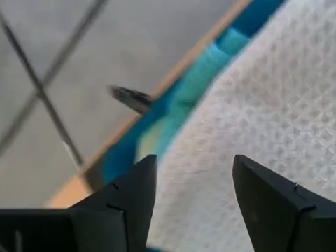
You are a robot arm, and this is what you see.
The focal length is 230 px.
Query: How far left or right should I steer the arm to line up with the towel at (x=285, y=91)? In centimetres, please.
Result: About 5.8 centimetres right, I think.
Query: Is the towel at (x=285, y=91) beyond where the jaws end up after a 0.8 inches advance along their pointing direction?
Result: yes
